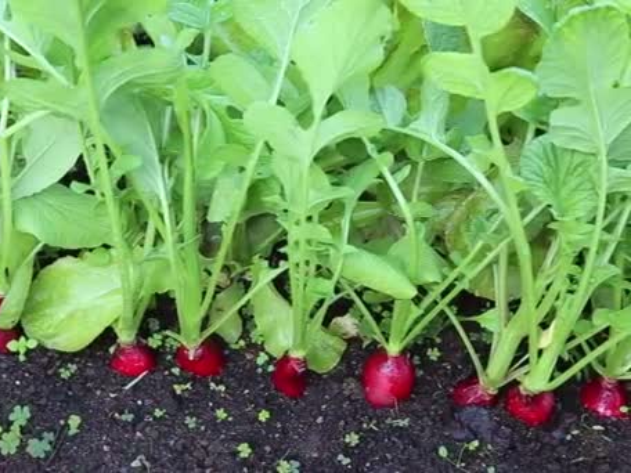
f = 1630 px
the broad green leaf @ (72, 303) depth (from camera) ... 0.993 m
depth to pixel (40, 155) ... 0.960 m
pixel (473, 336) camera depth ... 1.029 m
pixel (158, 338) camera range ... 1.018 m
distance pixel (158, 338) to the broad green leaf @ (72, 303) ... 0.061 m
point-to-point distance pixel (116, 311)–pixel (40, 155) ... 0.106 m
